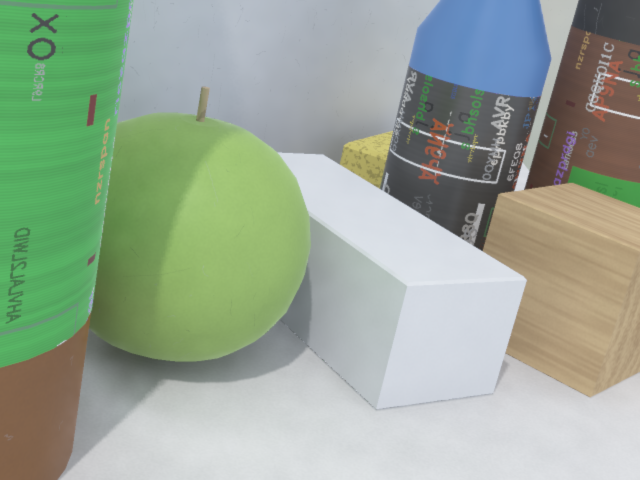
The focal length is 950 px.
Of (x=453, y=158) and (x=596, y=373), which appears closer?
(x=596, y=373)

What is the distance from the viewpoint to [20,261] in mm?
188

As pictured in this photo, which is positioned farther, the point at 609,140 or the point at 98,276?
the point at 609,140

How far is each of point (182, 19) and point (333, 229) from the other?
0.338ft

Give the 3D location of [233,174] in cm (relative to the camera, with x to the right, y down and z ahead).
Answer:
(-2.4, -1.8, 26.4)

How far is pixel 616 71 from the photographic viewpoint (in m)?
0.37

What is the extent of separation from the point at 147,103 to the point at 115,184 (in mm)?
97

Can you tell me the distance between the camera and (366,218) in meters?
0.33

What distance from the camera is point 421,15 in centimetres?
51.8

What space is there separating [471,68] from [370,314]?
0.389 ft

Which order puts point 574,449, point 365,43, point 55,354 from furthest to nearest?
point 365,43 → point 574,449 → point 55,354

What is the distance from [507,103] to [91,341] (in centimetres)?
18.0

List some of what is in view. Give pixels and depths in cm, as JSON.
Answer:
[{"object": "block", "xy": [396, 294], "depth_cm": 28.2}]

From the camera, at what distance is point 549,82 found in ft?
11.48

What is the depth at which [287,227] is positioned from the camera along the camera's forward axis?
0.27 m

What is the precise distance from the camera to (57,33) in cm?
17.5

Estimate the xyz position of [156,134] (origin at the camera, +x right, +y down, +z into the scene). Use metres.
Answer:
(-0.046, -0.030, 0.269)

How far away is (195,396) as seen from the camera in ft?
0.91
